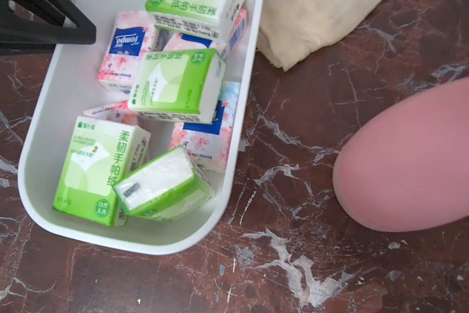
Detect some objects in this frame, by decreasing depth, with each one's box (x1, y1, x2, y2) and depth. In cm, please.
- pink floral tissue pack: [97, 11, 170, 101]; 25.2 cm
- pink floral tissue pack: [162, 9, 247, 62]; 24.5 cm
- pink floral tissue pack: [83, 101, 139, 126]; 23.6 cm
- pink floral tissue pack: [169, 81, 240, 173]; 22.2 cm
- green tissue pack: [129, 48, 226, 124]; 20.7 cm
- green tissue pack: [53, 116, 150, 226]; 20.1 cm
- green tissue pack: [114, 146, 214, 223]; 17.3 cm

